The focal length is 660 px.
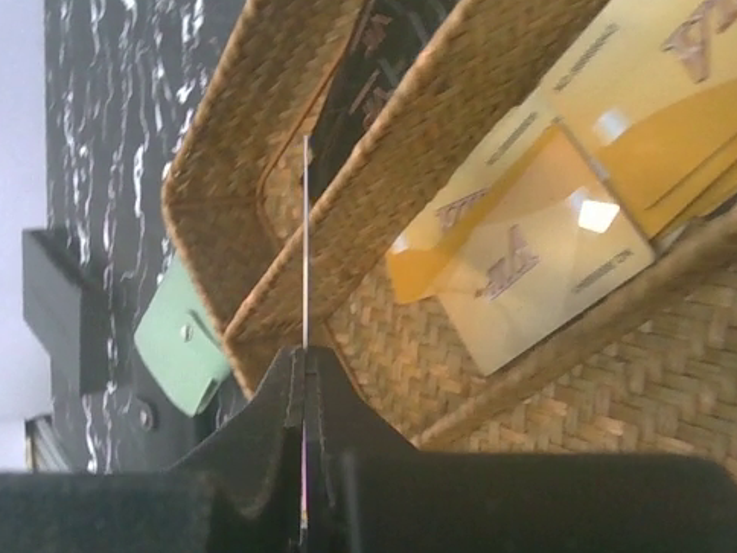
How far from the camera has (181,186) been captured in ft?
1.011

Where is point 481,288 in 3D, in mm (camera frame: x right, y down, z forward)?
(42, 5, 252)

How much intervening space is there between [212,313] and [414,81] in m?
0.147

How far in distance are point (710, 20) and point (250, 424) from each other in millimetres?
166

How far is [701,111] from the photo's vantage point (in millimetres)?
186

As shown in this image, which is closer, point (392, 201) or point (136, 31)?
point (392, 201)

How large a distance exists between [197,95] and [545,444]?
28.4cm

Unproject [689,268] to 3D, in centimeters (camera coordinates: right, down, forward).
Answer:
(9.0, -0.2, 19.4)

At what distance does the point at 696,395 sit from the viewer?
207mm

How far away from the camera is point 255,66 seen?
27.0cm

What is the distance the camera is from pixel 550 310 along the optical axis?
0.229 m

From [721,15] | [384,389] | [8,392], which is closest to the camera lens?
[721,15]

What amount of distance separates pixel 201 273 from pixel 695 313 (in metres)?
0.200

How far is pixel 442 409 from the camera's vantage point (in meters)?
0.280

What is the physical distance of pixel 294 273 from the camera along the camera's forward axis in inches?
10.39

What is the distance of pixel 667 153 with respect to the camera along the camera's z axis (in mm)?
194

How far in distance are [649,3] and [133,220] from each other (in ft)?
1.283

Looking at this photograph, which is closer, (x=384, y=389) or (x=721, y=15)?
(x=721, y=15)

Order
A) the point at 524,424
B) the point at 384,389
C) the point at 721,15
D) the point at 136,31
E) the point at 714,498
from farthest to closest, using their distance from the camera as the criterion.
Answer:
the point at 136,31 → the point at 384,389 → the point at 524,424 → the point at 721,15 → the point at 714,498

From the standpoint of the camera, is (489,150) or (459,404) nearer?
(489,150)

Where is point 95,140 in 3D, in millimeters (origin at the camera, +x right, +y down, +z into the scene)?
(-224, -111, 521)

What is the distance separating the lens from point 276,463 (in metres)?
0.079

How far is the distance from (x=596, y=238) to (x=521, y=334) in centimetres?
4.6
